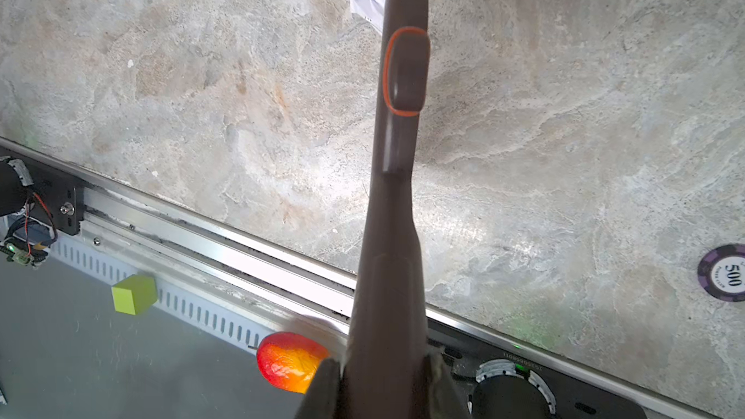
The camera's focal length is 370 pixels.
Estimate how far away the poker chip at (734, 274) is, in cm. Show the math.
Real span ≈ 4.0 cm
Endpoints: (734, 243), (734, 301)
Span in pixels = 301 - 243 = 58 px
Distance from the camera = focal length · real span / span in pixels = 370 · 4.0 / 58 = 25.5 cm
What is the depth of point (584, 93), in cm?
26.8
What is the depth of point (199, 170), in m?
0.39
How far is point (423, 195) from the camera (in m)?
0.32
